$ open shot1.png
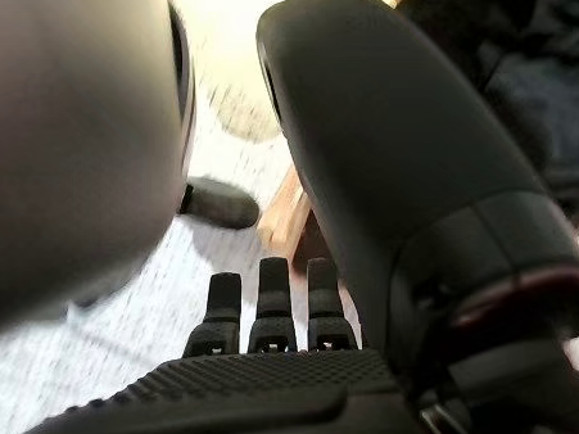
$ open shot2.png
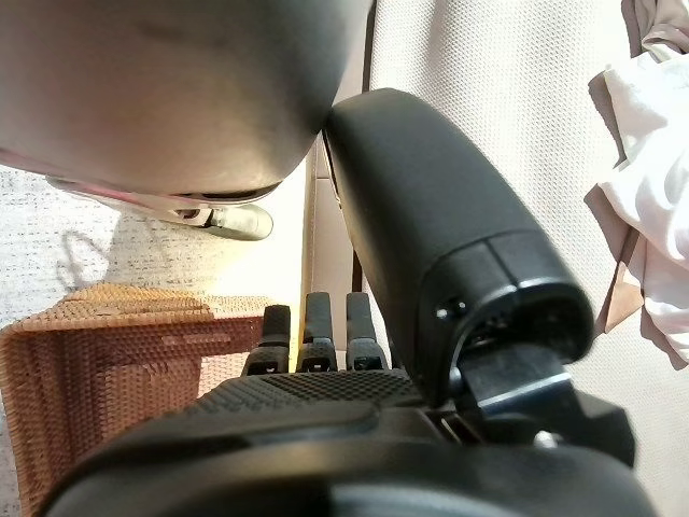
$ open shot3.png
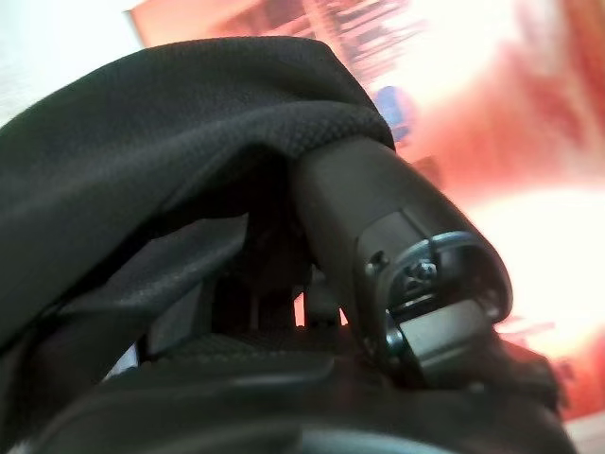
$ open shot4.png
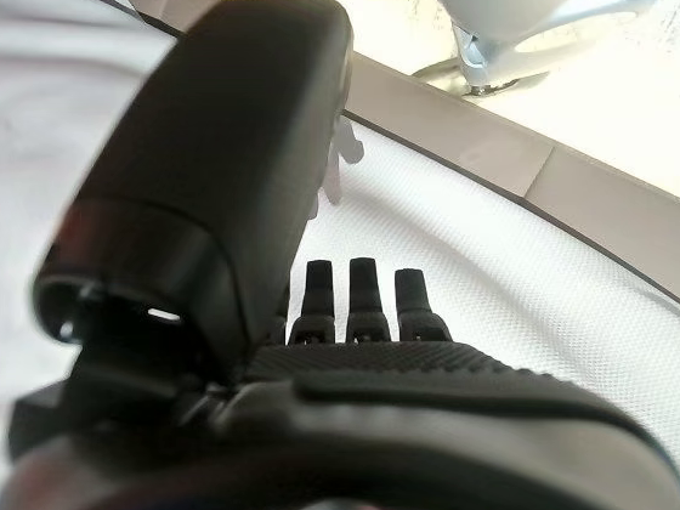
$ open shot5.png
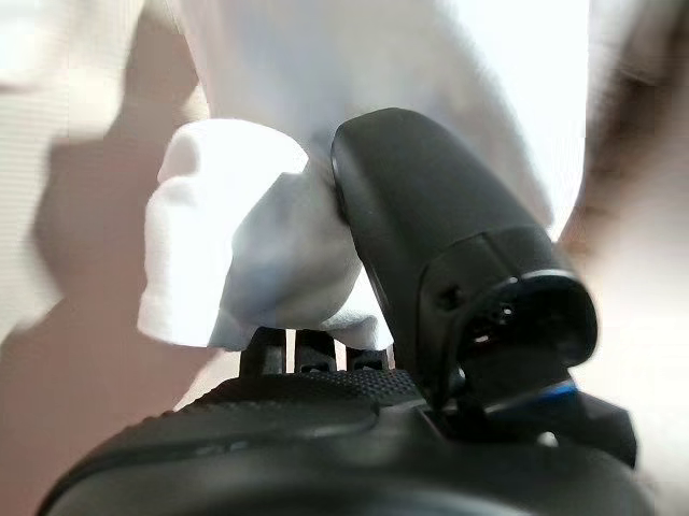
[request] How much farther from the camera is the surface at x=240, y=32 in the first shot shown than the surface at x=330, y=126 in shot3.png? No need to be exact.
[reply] 645 mm
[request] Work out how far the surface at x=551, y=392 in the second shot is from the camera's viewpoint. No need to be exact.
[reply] 51 mm
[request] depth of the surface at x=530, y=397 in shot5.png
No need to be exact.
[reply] 51 mm
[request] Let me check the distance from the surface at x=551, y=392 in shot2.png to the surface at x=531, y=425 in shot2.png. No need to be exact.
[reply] 6 mm
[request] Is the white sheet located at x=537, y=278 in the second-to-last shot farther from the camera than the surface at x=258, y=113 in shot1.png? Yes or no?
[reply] no
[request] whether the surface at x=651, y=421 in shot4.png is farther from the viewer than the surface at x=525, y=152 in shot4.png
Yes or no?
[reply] no
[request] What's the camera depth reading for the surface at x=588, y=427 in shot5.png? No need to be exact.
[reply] 50 mm
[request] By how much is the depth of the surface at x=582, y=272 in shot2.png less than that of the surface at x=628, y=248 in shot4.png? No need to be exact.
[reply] 71 mm
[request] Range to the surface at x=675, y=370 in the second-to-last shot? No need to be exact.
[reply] 330 mm
